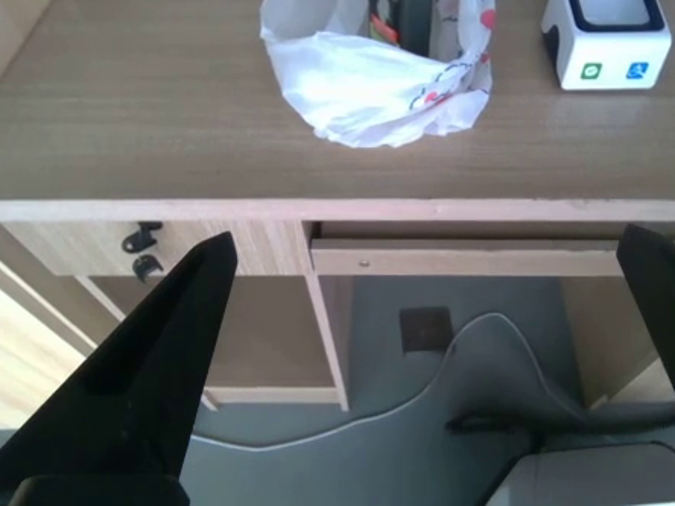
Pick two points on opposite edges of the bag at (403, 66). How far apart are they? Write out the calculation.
True span ≈ 20.1 cm
Opposite edges: (272, 66), (490, 66)
Span in the image = 490 - 272 = 218 px
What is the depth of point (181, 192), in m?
0.424
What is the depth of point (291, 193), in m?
0.424
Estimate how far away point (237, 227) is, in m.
0.476
